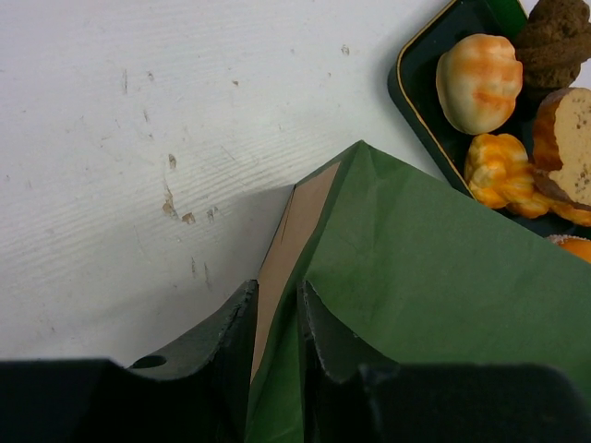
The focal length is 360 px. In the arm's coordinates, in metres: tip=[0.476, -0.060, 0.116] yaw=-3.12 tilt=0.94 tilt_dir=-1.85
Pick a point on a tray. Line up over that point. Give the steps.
Tray: at (463, 18)
Going straight down, the gripper lands at: (229, 266)
Error right in the image ≈ 0.219 m
Error up in the image ≈ 0.226 m
Image right, in the arm's axes = (cos(yaw), sin(yaw)) = (cos(-3.12), sin(-3.12)) = (-1.000, -0.022)
Image up, in the arm's axes = (-sin(yaw), cos(yaw)) = (0.022, -1.000)
Move = error right · image right + error up · image up = 0.219 · (-1.000, -0.022) + 0.226 · (0.022, -1.000) = (-0.214, -0.231) m
Goal = tip + move = (0.476, -0.060) + (-0.214, -0.231) = (0.262, -0.291) m
Length of the move = √((-0.214)² + (-0.231)²) = 0.315 m
Lined up already (within 0.02 m)? 0.315 ≥ 0.02, so no
